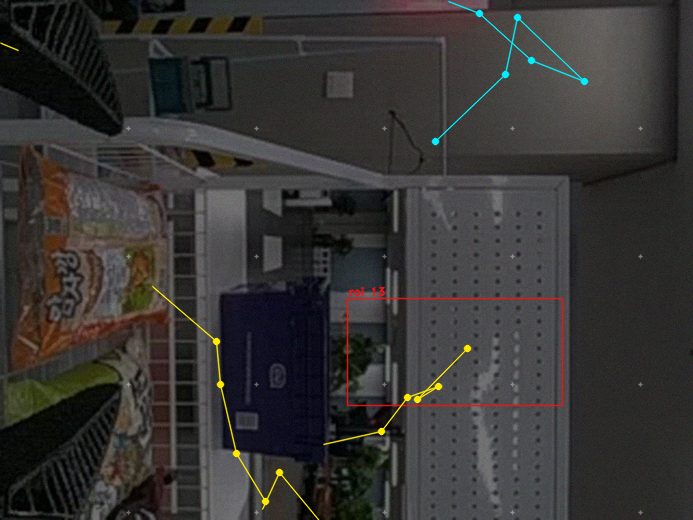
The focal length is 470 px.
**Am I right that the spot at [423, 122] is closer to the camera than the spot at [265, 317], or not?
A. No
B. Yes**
A

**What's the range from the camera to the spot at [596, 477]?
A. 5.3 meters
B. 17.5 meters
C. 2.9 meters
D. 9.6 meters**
C

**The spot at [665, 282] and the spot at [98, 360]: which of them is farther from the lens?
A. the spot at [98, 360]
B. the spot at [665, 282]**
B

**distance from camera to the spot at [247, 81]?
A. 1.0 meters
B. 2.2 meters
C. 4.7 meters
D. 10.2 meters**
B

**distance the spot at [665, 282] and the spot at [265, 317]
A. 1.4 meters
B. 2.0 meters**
B

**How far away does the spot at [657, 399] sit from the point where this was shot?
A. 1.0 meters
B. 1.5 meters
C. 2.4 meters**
C

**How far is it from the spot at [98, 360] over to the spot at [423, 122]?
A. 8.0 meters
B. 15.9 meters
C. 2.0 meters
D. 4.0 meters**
C

